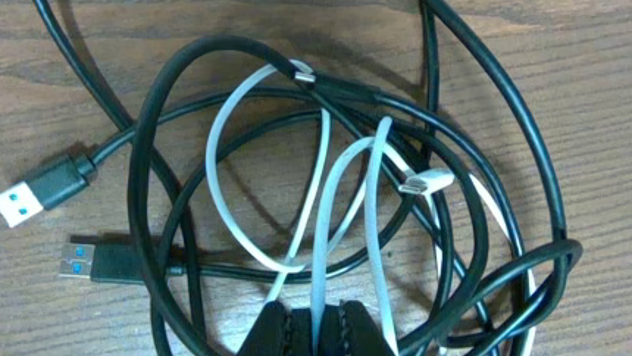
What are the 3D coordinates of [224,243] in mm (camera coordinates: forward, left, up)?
(189, 36, -26)

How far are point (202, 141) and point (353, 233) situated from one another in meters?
0.07

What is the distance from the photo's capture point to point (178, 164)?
0.19 m

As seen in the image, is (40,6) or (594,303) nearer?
(40,6)

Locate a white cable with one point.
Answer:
(210,153)

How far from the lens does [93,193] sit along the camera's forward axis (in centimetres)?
18.4

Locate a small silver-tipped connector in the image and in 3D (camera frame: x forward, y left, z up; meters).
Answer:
[429, 181], at (0.174, -0.041, -0.001)

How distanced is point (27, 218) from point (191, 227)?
62 mm

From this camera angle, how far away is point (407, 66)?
0.20 meters

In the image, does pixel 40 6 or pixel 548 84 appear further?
pixel 548 84

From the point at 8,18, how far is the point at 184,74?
72mm

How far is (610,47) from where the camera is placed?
0.21 meters

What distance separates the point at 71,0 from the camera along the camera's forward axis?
18.6 centimetres

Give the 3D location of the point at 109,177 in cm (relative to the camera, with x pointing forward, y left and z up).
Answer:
(18.5, 8.0, 0.0)

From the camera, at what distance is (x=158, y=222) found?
0.19 metres

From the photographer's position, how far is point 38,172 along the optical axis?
180 mm

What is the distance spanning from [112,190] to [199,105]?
0.05 m

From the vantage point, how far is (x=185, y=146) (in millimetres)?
188
